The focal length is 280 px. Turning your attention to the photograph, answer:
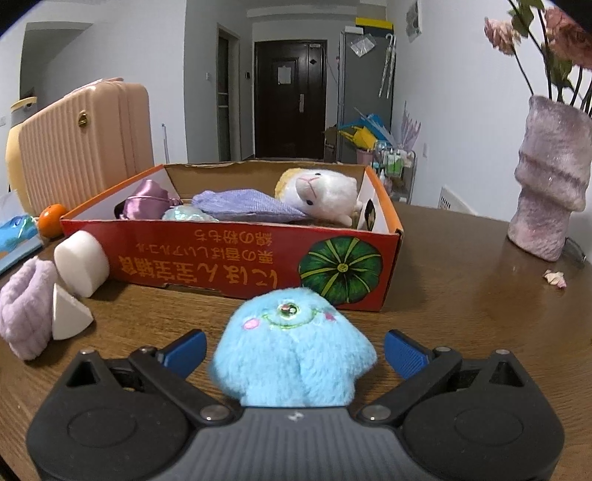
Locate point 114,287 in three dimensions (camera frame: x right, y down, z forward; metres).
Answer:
(-0.179, 0.020, 0.228)

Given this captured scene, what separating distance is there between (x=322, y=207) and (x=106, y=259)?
0.21 meters

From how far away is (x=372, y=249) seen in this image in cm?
17.9

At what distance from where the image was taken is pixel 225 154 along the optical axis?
3424 mm

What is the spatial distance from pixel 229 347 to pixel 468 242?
0.34m

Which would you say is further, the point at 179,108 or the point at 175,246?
the point at 179,108

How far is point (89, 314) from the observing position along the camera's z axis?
18.4cm

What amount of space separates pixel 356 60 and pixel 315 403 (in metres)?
2.92

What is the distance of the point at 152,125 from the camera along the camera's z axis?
222.9cm

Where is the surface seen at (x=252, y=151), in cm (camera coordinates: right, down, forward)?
(-75.9, -196.8, 435.8)

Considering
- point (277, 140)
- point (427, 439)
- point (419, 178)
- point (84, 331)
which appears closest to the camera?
point (427, 439)

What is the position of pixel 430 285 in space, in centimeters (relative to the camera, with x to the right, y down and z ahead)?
(12.8, 1.8, 24.2)

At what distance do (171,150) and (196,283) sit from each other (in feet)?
8.96

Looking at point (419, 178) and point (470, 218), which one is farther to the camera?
point (419, 178)

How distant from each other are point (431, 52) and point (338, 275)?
176.2 centimetres

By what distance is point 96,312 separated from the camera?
0.648 feet

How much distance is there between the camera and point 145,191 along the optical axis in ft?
0.83

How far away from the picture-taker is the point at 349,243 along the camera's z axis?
0.585 feet

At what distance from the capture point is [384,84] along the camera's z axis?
7.169 feet

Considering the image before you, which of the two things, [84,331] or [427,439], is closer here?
[427,439]

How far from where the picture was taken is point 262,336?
0.461 feet

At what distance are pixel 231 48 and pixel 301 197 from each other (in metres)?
4.10

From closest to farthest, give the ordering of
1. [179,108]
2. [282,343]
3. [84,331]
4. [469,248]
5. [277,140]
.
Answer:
1. [282,343]
2. [84,331]
3. [469,248]
4. [179,108]
5. [277,140]
